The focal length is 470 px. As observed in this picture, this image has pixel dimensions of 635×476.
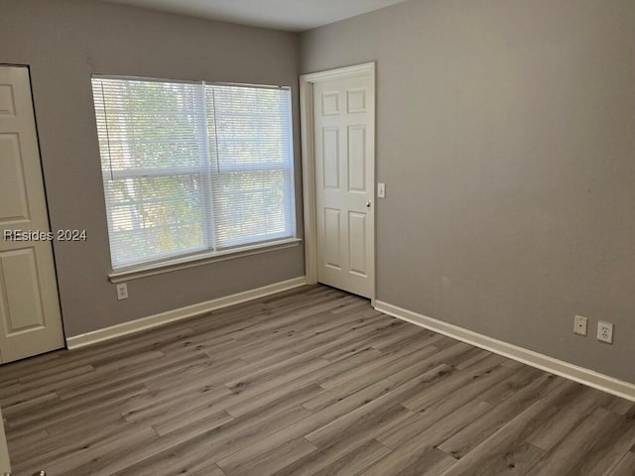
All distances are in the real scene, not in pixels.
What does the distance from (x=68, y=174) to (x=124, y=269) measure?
82cm

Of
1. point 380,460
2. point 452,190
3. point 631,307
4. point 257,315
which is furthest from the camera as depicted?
point 257,315

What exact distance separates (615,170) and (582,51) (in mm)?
681

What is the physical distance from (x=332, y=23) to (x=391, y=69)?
31.5 inches

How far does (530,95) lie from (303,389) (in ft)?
7.38

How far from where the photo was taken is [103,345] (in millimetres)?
3541

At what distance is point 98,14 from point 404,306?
10.4 feet

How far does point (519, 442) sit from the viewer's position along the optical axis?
7.50ft

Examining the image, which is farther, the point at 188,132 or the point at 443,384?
the point at 188,132

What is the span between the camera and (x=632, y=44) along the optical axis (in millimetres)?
2408

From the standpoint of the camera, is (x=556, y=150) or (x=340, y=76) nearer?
(x=556, y=150)

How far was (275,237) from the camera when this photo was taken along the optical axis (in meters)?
4.62

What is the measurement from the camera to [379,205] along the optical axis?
397 centimetres

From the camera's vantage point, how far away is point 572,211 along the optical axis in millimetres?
2756

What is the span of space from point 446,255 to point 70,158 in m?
2.79

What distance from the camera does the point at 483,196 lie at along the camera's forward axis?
3199mm

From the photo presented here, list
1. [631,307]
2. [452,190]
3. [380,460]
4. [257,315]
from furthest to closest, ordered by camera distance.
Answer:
1. [257,315]
2. [452,190]
3. [631,307]
4. [380,460]

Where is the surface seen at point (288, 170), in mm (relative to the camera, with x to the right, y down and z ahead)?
(-286, -663, 4602)

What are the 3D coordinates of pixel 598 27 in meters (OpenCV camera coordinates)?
(1.50, -1.13, 2.52)

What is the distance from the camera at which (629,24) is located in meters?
2.41

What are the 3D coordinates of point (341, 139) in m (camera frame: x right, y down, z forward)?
(0.22, -0.90, 4.28)

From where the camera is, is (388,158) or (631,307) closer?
(631,307)

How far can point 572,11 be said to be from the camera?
2605 millimetres
